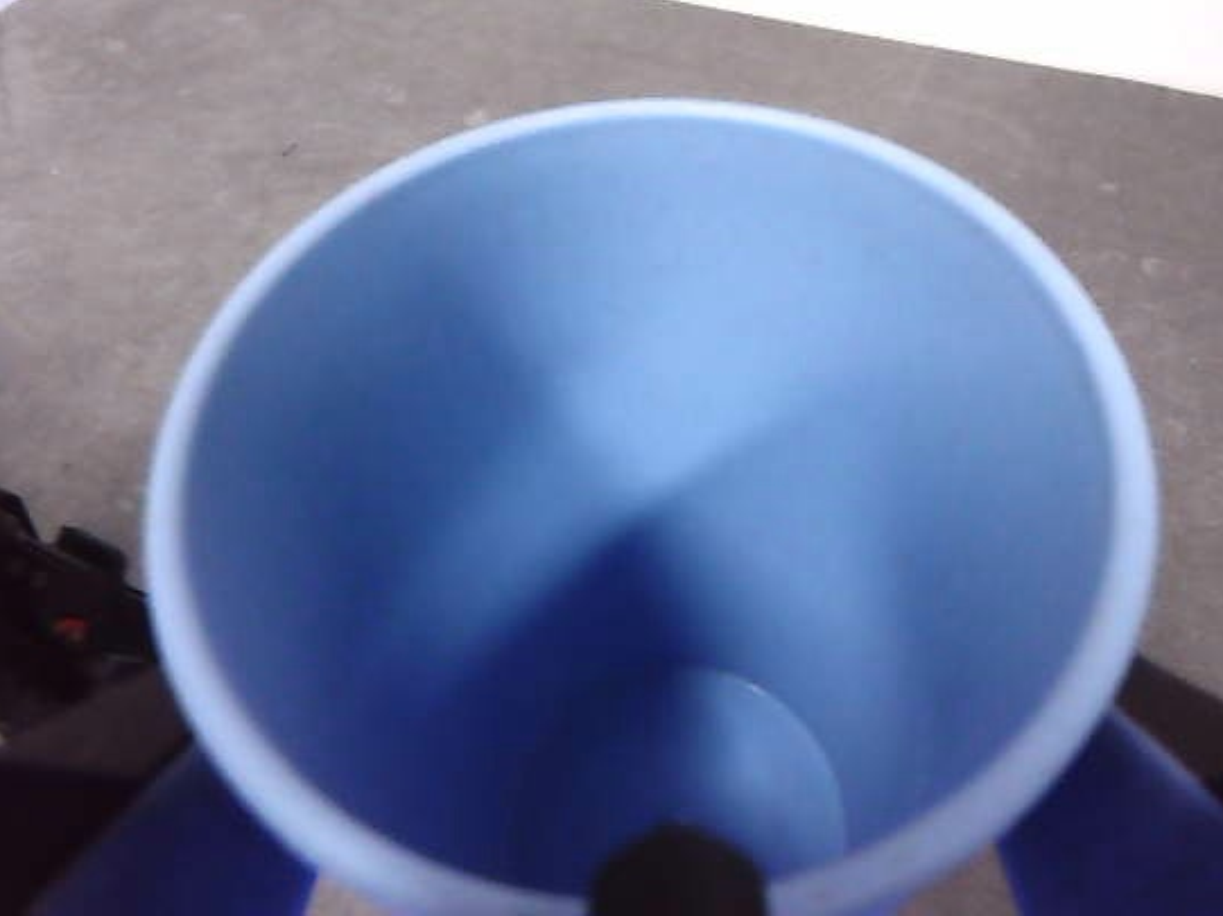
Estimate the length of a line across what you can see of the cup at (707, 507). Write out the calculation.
Actual size ≈ 7.2 cm
Edges: (148, 507), (1156, 507)
Size in pixels = 1156 − 148 = 1008 px
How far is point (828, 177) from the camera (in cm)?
9.9
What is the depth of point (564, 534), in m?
0.13
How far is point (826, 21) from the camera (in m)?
0.75
